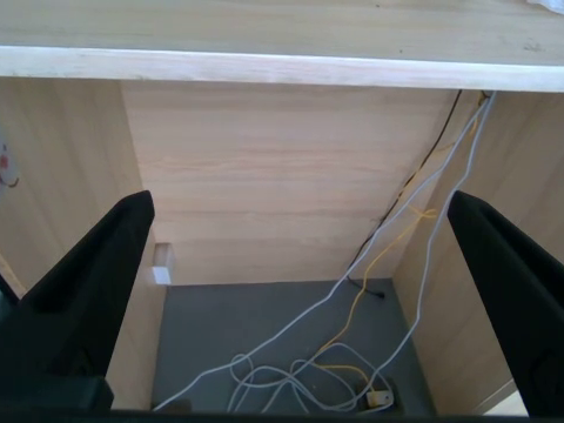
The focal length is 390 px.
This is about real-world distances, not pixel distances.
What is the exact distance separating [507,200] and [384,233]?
0.344 meters

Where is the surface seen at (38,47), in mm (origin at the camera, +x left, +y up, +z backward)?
(142, 95, -224)

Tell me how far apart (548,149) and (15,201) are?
2.455 ft

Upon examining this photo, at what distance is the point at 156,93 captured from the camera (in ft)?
2.182

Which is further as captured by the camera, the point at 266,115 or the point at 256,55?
the point at 266,115

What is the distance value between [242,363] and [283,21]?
885mm

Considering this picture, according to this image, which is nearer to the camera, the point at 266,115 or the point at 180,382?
the point at 266,115

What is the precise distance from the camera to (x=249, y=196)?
2.863 ft

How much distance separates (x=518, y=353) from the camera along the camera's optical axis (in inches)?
3.79

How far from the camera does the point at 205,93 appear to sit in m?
0.680

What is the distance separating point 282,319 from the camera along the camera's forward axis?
3.465 ft

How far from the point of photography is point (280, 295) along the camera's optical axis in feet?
3.607

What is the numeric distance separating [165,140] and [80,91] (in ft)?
0.750

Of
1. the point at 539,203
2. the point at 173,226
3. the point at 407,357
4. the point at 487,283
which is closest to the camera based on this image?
the point at 487,283

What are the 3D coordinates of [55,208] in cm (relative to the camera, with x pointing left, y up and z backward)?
(27.8, 0.3, -47.1)

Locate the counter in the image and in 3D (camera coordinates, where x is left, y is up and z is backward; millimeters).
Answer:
(252, 59), at (18, 90, -233)

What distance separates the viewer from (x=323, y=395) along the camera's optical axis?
0.945 metres

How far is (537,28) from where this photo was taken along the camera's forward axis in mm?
278
